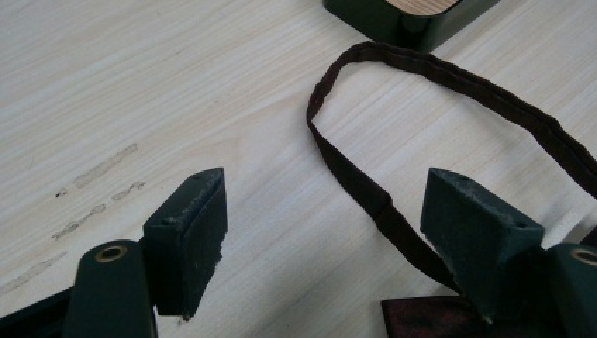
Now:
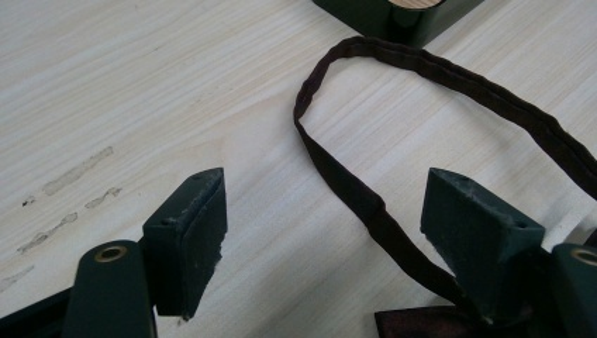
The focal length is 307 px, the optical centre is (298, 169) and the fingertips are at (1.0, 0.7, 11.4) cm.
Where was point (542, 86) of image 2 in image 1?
[547, 90]
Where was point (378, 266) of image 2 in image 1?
[385, 257]
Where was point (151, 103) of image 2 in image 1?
[172, 103]
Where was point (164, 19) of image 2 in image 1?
[184, 24]
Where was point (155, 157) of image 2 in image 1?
[176, 153]
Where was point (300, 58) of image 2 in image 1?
[313, 62]
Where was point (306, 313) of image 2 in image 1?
[316, 300]
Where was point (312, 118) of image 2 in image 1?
[324, 119]
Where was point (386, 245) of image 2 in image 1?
[393, 238]
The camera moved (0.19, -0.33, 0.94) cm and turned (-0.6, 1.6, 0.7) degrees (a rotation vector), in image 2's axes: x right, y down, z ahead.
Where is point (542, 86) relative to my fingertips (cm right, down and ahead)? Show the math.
In image 1: (547, 90)
Lens distortion: small
Corrected for the turn = (547, 90) rotated by (0.6, -1.6, -0.7) degrees = (533, 85)
Parallax in x = 533 − 542 = -9 px, too small to triangulate
Estimated depth ≈ 17.1 cm
Right of the camera ≈ 13.8 cm
Down from the camera ≈ -4.7 cm
From the fingertips = (right, down, depth) − fingertips = (13.8, -4.7, 17.1) − (1.0, 0.7, 11.4) = (12.8, -5.4, 5.7) cm
Between the fingers? no
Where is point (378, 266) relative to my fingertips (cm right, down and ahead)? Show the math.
In image 1: (385, 257)
Lens distortion: small
Corrected for the turn = (385, 257) rotated by (0.6, -1.6, -0.7) degrees = (377, 252)
Parallax in y = 252 − 266 = -14 px
Pixels from centre = 252 − 169 = 83 px
Depth = (focal length × move down − pixels from centre × move ahead) / parallax = (307 × (-0.33) − 83 × 0.94) / (-14) = (-101.31 − 78.02) / (-14) = -179.33 / (-14) = 12.8 cm
Right of the camera = (x − centre x) × depth / focal length = (378 − 298) × 12.8 / 307 = 3.3 cm
Down from the camera = (y − centre y) × depth / focal length = (266 − 169) × 12.8 / 307 = 4.0 cm
From the fingertips = (right, down, depth) − fingertips = (3.3, 4.0, 12.8) − (1.0, 0.7, 11.4) = (2.3, 3.3, 1.4) cm
Between the fingers? no
